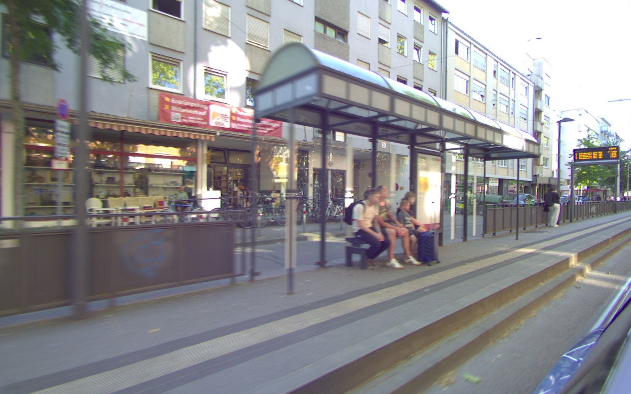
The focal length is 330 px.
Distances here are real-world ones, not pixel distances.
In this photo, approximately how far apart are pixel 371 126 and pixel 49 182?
10597mm

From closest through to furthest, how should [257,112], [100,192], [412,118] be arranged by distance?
[257,112]
[412,118]
[100,192]

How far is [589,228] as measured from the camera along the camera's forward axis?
11325mm

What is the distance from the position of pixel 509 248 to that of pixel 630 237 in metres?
6.79

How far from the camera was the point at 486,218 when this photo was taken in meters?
9.70

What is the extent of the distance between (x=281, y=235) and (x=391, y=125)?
16.6ft

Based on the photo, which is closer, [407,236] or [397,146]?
[407,236]

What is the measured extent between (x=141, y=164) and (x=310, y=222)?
20653 millimetres

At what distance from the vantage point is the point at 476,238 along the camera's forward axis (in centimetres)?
885

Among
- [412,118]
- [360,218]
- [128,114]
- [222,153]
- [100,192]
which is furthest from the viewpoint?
[222,153]

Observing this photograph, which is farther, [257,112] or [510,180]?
[510,180]

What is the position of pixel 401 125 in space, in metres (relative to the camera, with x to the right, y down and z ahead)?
(1.85, -1.34, 6.66)

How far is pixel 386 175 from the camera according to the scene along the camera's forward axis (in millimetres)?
24355

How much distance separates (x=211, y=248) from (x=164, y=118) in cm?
538

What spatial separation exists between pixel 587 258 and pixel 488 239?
6.63 feet

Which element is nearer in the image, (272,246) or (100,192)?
(272,246)

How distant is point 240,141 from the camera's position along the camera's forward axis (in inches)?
570

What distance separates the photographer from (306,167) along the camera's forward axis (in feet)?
55.8

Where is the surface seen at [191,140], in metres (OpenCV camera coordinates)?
(-5.19, -2.20, 14.07)

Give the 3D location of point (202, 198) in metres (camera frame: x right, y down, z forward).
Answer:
(-3.60, 0.15, 10.79)

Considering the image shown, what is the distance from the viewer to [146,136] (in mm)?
13265

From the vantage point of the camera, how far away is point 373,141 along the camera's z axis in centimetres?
616

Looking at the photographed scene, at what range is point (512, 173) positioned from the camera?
35.1m
